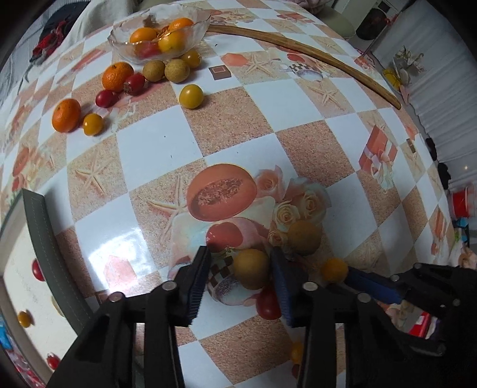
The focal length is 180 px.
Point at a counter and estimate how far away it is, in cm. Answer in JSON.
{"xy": [155, 143], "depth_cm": 13.7}
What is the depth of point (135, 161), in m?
0.13
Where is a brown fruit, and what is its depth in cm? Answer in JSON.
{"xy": [252, 268], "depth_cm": 11.4}
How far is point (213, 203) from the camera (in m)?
0.13
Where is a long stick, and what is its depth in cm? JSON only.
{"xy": [328, 60], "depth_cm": 18.9}
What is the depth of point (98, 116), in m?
0.12
